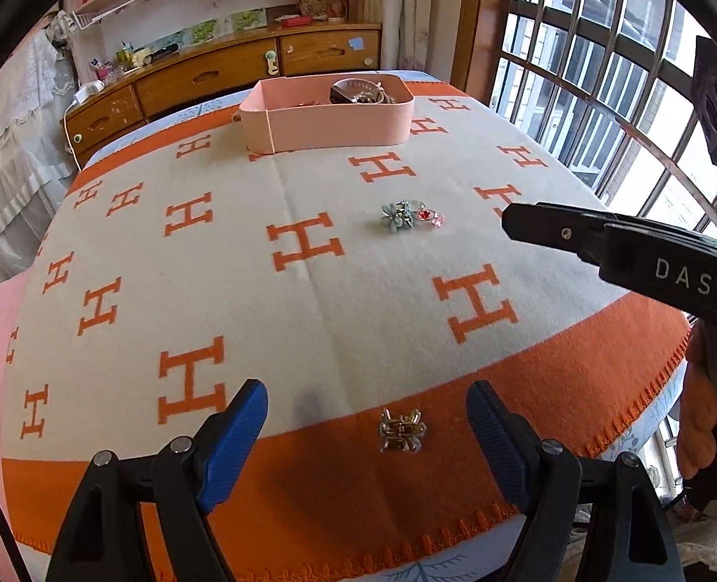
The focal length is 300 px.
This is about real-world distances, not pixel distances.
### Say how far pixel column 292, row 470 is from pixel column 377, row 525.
4.7 centimeters

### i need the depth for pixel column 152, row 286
18.2 centimeters

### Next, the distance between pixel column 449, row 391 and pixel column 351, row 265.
9.6 centimeters

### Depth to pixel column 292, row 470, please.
12.1 centimeters

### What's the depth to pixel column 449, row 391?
14.3 centimeters

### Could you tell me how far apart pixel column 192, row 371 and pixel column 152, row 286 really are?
8.1 centimeters

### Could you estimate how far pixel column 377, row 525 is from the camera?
10.6 centimeters

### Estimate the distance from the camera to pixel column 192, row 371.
14.8 centimeters

